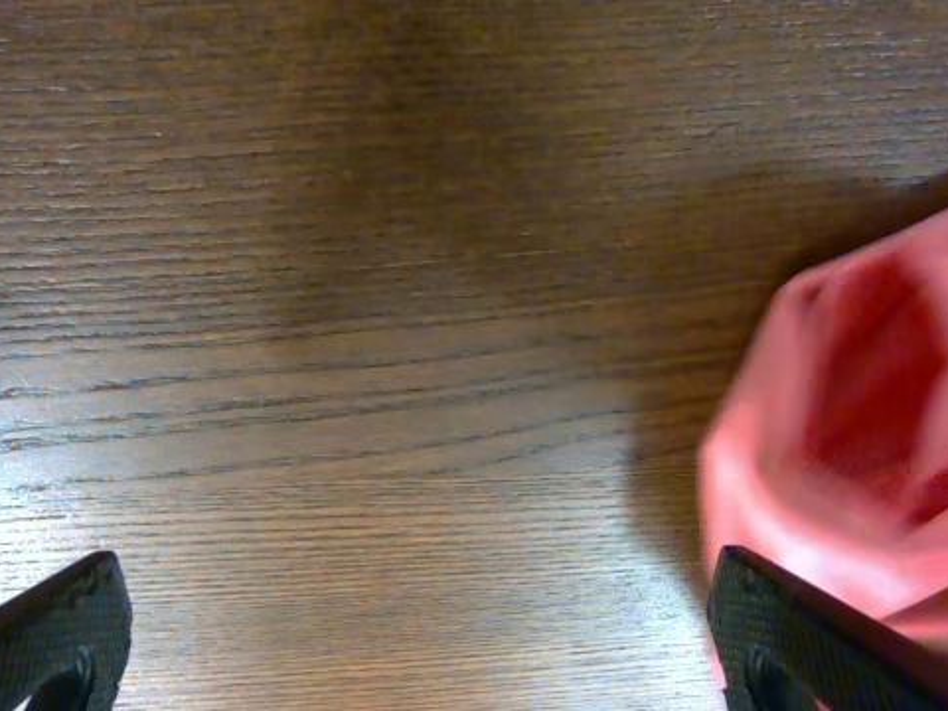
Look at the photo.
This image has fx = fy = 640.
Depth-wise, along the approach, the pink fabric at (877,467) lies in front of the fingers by 3.8 centimeters.
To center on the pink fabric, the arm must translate right.
